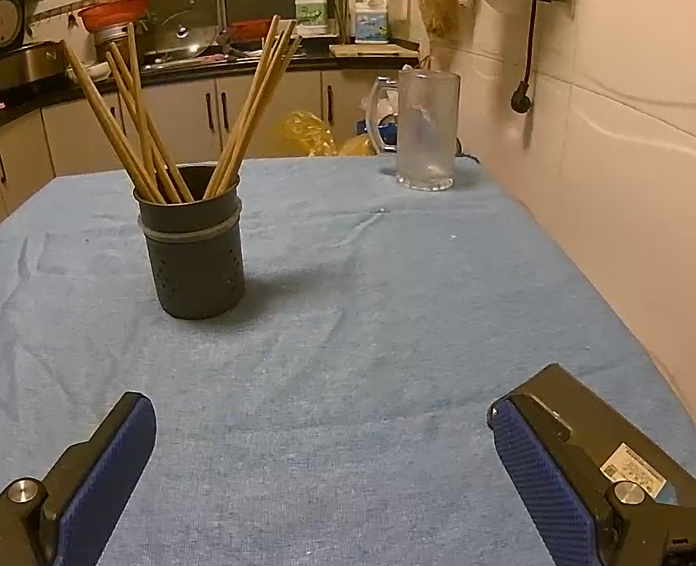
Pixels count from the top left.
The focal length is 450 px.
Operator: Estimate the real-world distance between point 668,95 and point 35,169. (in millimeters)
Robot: 1812 mm.
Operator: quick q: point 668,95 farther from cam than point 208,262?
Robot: Yes.
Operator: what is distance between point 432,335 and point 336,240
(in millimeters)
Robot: 162 mm.
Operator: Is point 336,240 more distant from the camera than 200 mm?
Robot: Yes.
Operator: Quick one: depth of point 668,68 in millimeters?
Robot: 363 mm.
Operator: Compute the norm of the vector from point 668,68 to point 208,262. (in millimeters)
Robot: 520 mm.
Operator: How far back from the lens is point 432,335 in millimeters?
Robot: 330 mm.
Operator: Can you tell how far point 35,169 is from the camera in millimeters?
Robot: 1329 mm.
